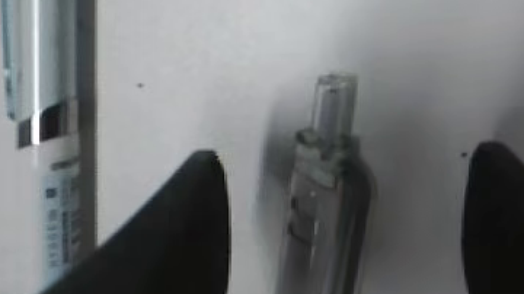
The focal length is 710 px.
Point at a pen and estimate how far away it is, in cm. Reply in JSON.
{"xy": [318, 243], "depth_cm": 12.6}
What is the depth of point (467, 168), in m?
0.13
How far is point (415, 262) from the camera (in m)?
0.13
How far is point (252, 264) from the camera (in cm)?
13.7
